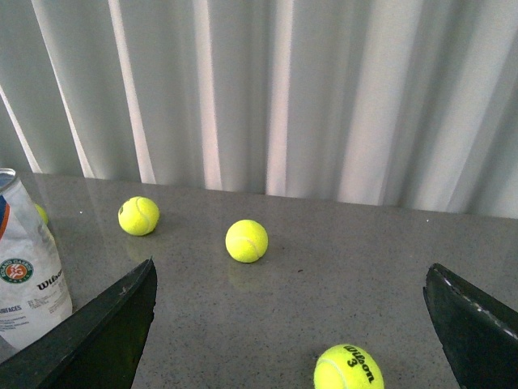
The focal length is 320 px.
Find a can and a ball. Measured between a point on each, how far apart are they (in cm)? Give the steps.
Can: pixel (28, 272), depth ≈ 31.2 cm
Ball: pixel (348, 368), depth ≈ 29.5 cm
Gap across the image ≈ 31.9 cm
Depth gap = 31.2 − 29.5 = 1.7 cm
Straight-line distance = √(gap across the image² + depth gap²) = √(31.9² + 1.7²) = 31.9 cm
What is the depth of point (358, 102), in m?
0.596
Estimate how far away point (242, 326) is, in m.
0.415
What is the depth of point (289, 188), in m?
0.697
